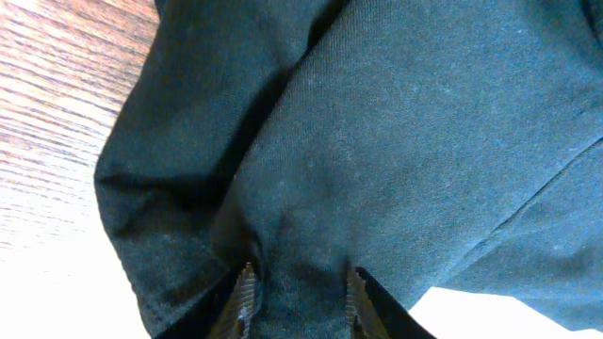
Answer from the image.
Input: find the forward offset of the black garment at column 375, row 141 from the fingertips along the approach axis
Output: Around 1.8 centimeters to go.
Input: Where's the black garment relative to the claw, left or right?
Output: That's right.
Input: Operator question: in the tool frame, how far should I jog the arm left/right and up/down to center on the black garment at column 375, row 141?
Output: You'd move 2.3 centimeters right and 3.9 centimeters up.
